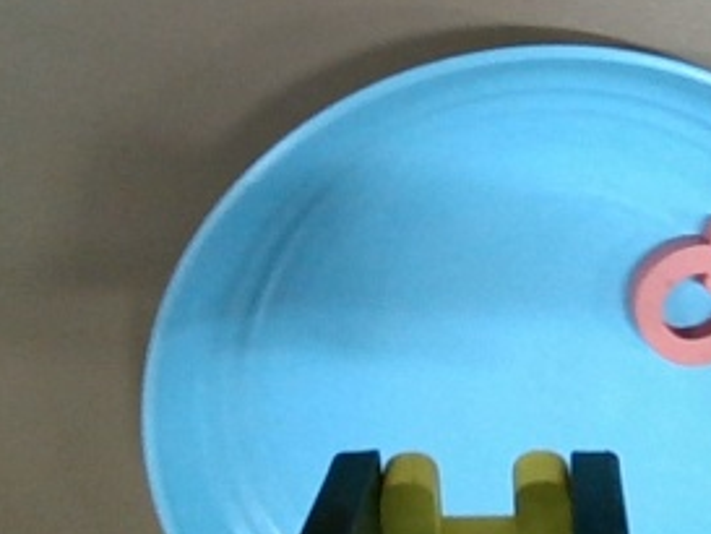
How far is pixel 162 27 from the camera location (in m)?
0.246

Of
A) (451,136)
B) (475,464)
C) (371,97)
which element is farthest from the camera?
(475,464)

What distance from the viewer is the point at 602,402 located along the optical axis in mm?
264

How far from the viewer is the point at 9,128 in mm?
261

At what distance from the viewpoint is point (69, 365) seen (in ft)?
0.932

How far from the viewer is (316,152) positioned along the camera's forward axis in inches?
9.18

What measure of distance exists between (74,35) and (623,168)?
135 mm

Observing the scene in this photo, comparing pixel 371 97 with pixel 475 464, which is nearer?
pixel 371 97

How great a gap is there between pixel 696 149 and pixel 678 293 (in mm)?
38

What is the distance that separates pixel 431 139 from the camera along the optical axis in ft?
0.793

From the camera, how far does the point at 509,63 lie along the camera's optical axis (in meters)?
0.215

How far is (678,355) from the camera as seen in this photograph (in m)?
0.249

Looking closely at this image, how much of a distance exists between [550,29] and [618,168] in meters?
0.037

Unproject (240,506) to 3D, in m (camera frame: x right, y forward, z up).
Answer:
(-0.028, 0.278, -0.060)

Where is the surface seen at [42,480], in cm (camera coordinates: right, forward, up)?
(-8.2, 29.8, -5.6)

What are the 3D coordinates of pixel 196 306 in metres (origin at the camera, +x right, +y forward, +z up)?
(-0.036, 0.251, -0.008)

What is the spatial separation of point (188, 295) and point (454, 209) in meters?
0.065

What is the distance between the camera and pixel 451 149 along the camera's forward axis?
0.243m

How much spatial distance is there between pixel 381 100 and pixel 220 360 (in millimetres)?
81

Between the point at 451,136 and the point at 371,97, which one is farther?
the point at 451,136

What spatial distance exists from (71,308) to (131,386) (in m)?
0.026

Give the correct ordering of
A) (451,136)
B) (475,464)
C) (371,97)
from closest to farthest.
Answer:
1. (371,97)
2. (451,136)
3. (475,464)
